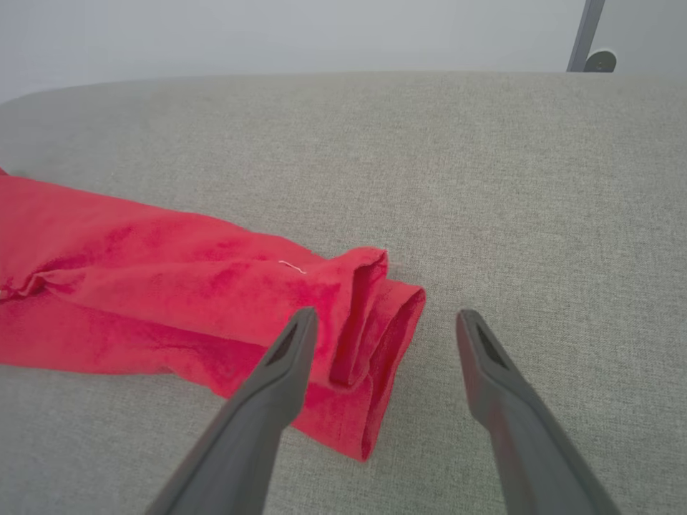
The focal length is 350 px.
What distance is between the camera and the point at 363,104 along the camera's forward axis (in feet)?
1.055

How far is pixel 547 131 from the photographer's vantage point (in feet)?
0.853

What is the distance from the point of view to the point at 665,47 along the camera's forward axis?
0.493 meters

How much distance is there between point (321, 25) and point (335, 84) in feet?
0.777

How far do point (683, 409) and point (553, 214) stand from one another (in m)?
0.126

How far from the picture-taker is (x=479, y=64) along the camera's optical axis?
0.511 metres

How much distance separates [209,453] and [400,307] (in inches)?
4.16

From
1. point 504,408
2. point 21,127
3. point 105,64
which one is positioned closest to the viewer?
point 504,408

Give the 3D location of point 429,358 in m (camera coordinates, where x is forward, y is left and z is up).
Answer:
(0.190, -0.047, -0.056)

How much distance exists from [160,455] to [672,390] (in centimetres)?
27.0

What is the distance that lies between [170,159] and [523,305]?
0.309m

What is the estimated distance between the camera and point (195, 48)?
23.79 inches

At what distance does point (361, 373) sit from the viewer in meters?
0.148

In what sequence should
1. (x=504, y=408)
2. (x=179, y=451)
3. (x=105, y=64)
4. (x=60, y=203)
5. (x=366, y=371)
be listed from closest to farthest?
(x=504, y=408) → (x=366, y=371) → (x=179, y=451) → (x=60, y=203) → (x=105, y=64)

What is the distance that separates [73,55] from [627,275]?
0.880m

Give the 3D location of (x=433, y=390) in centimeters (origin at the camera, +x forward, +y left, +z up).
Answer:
(18.1, -4.7, -7.0)

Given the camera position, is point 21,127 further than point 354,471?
Yes

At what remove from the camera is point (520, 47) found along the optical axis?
47.5 cm

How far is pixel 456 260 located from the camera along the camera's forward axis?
215 millimetres

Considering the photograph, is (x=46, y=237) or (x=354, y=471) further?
(x=46, y=237)

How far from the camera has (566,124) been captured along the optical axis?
10.25 inches

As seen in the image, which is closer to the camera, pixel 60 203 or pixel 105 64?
pixel 60 203

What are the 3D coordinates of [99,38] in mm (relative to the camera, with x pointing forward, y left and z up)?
(625, 415, 374)
